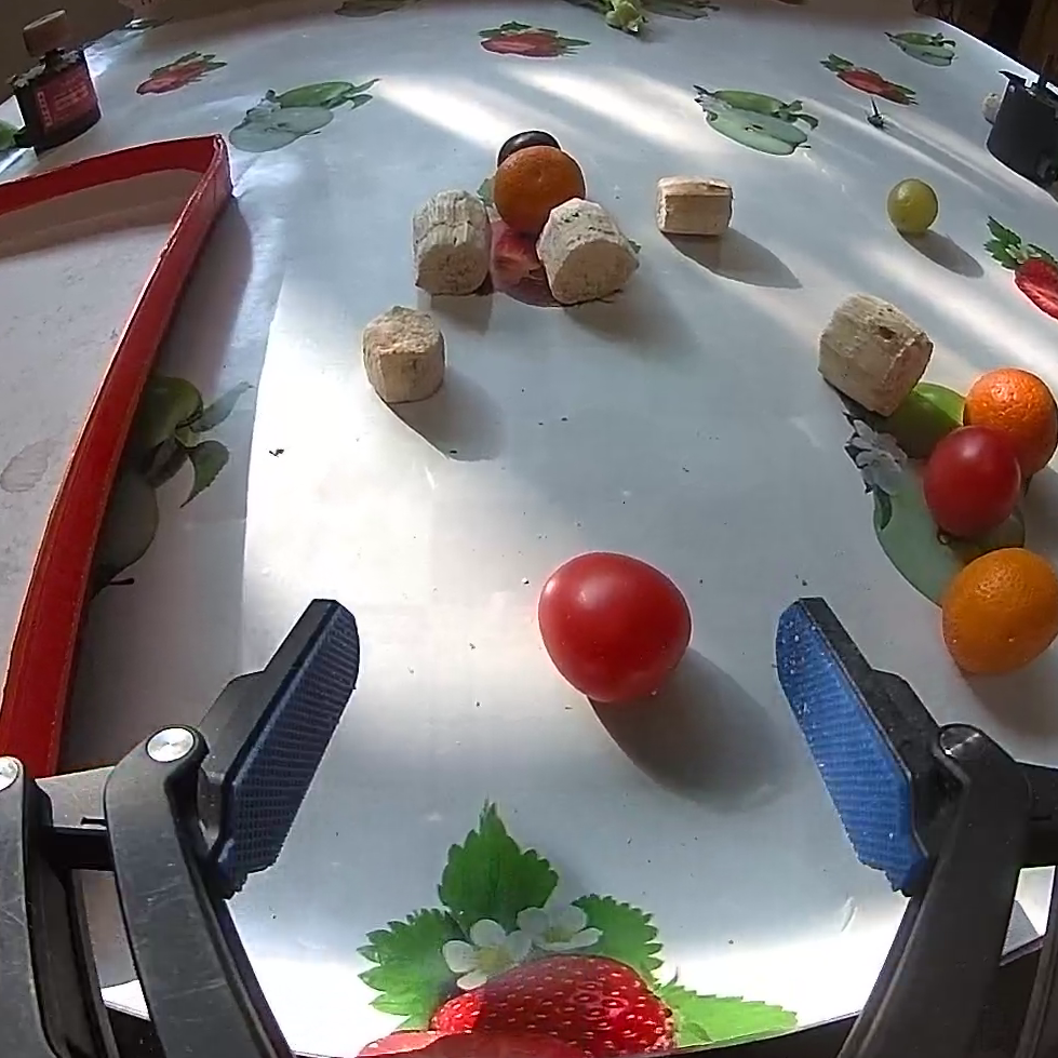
Input: Given that the red-rimmed tray near [92, 414] won't move, must the lone red tomato near [613, 625] go left or right to reach it? Format: JSON
Output: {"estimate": "left"}
Input: Horizontally in the photo, is the path from the dark jar to the dark fruit near [529, 141] to the right or to the left? Format: JSON
Output: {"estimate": "right"}
Input: Judging by the image, which way, down or up, should the dark fruit near [529, 141] go to reach the lone red tomato near [613, 625]? Format: JSON
Output: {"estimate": "down"}
Input: Is the width of the lone red tomato near [613, 625] greater than 7 cm? Format: JSON
Output: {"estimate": false}
Input: Imagine the robot picked up the dark jar and placed it at the red-rimmed tray near [92, 414]. Would it have moved the object closer to the camera or farther from the camera? Format: JSON
Output: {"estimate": "closer"}
Input: Does moving the red-rimmed tray near [92, 414] to where the dark fruit near [529, 141] is mean moving it farther from the camera or closer to the camera? Format: JSON
Output: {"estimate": "farther"}
Input: Thinking about the dark fruit near [529, 141], would the lone red tomato near [613, 625] need to go farther away from the camera or closer to the camera to end up in the same spot? Format: JSON
Output: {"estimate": "farther"}
